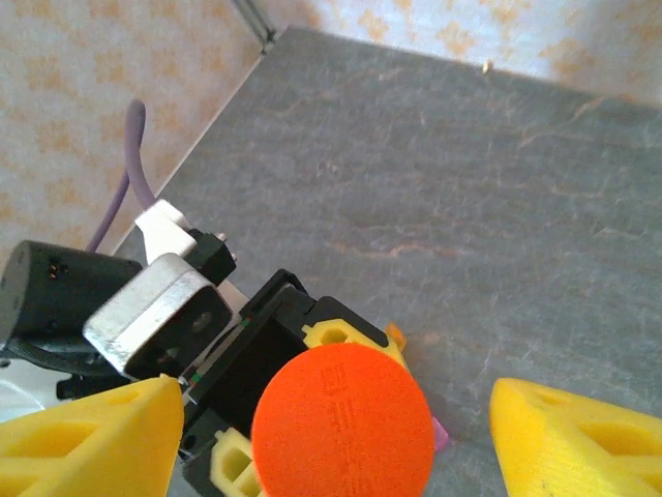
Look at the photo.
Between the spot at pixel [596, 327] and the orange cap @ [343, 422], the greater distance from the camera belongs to the spot at pixel [596, 327].
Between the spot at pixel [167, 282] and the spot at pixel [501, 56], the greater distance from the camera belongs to the spot at pixel [501, 56].
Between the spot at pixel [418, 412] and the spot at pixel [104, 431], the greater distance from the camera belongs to the spot at pixel [418, 412].
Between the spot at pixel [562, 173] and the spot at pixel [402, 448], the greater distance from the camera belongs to the spot at pixel [562, 173].
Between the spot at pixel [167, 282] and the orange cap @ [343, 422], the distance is 0.080 metres.
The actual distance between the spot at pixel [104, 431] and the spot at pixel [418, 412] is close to 0.075 metres.
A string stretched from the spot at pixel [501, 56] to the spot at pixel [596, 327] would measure 0.349 metres.
